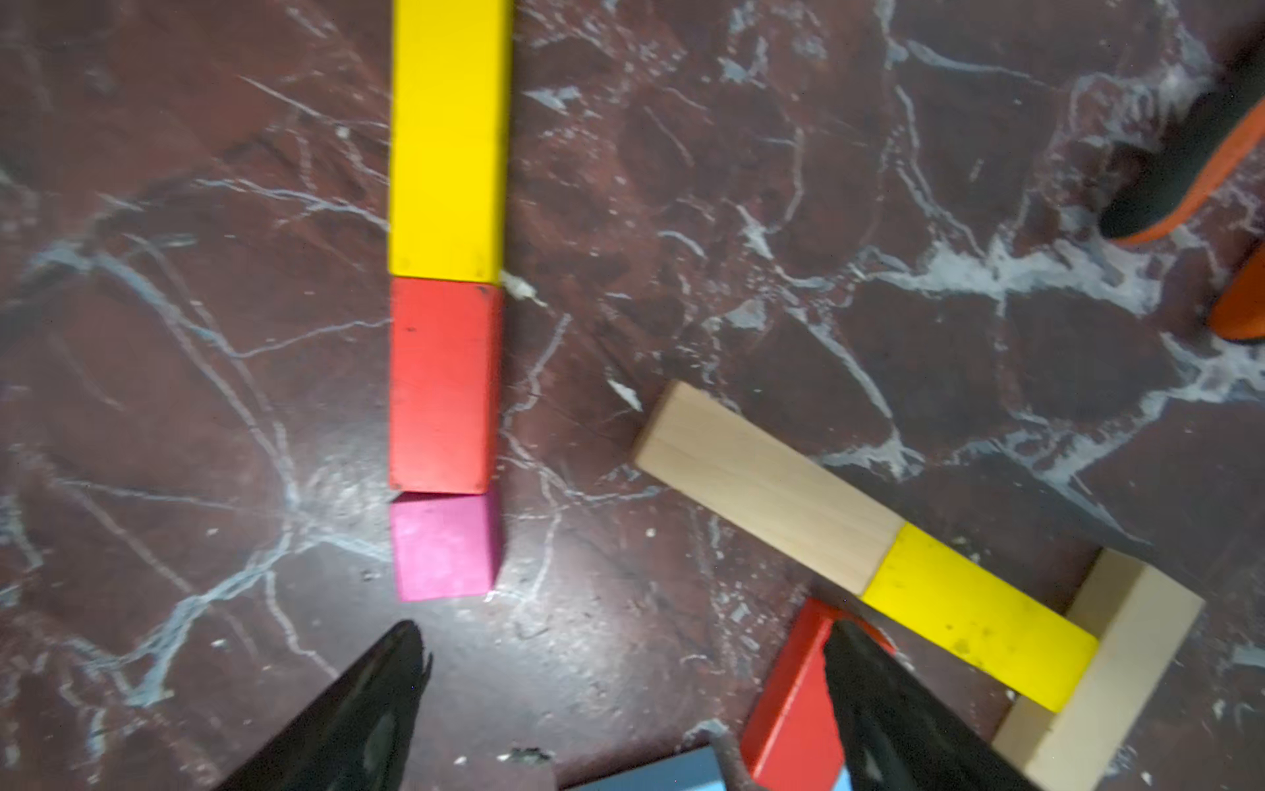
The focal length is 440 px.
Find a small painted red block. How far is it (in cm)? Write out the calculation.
Pixel: (445, 331)
Edge pixels: (390, 384), (498, 388)
Apparent span = sqrt((498 - 390)**2 + (388 - 384)**2) = 108 px
Actual span ~ 3.2 cm
Distance from the camera = focal length * actual span / apparent span = 440 * 3.2 / 108 = 13.0 cm
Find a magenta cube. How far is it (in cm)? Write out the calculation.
Pixel: (445, 528)
Edge pixels: (393, 548), (500, 543)
Apparent span = sqrt((500 - 393)**2 + (548 - 543)**2) = 107 px
Actual span ~ 3.2 cm
Distance from the camera = focal length * actual span / apparent span = 440 * 3.2 / 107 = 13.2 cm
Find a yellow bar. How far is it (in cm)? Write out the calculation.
Pixel: (929, 588)
Edge pixels: (959, 657), (1004, 582)
Apparent span = sqrt((1004 - 959)**2 + (657 - 582)**2) = 87 px
Actual span ~ 2.9 cm
Distance from the camera = focal length * actual span / apparent span = 440 * 2.9 / 87 = 14.7 cm
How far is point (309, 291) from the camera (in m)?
0.143
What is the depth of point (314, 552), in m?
0.150
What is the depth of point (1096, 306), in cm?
16.5
